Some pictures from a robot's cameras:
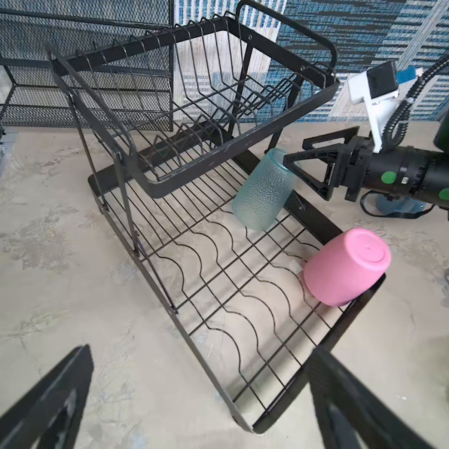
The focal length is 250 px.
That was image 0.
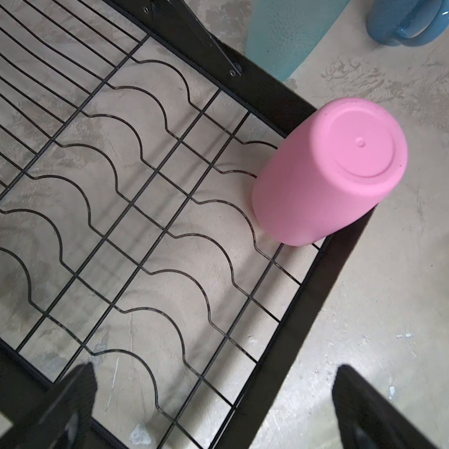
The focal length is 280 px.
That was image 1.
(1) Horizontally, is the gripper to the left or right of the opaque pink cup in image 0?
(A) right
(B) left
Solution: (B) left
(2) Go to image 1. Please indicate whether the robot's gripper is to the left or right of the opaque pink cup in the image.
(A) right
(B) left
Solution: (B) left
